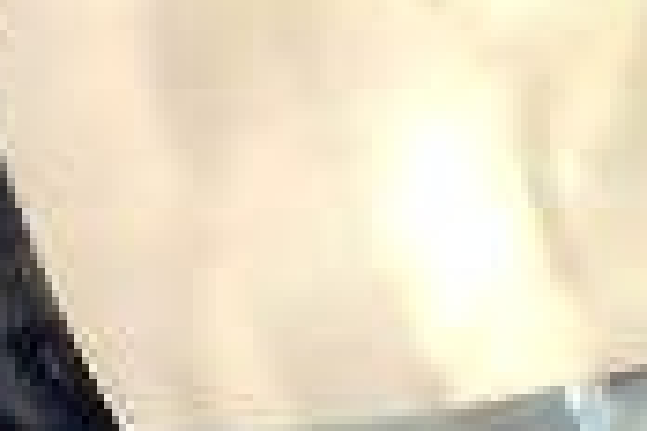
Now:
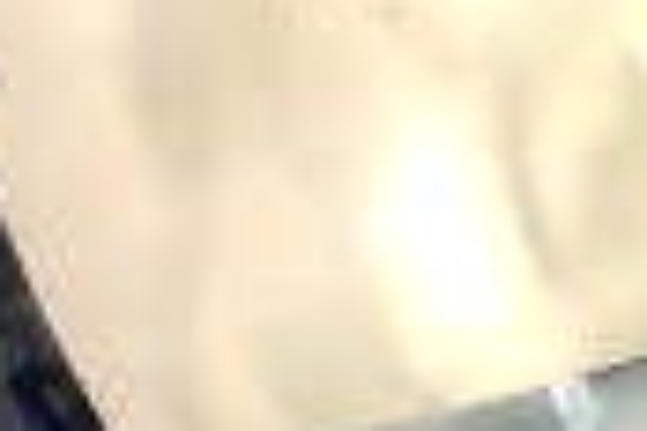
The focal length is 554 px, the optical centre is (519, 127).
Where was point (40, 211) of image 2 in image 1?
[49, 172]
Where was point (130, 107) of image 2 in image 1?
[149, 72]
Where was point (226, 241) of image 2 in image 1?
[239, 214]
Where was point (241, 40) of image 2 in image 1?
[267, 10]
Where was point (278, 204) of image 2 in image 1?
[295, 180]
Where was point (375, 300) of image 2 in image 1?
[387, 285]
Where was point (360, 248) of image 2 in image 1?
[376, 231]
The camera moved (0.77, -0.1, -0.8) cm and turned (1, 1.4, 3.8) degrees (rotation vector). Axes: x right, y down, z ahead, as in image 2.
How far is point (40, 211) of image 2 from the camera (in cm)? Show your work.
Match in image 1: (49, 172)
Lens distortion: too large to triangulate
Depth by eye: about 33.6 cm
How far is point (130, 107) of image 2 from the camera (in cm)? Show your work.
Match in image 1: (149, 72)
Lens distortion: too large to triangulate
Depth by eye: about 31.3 cm
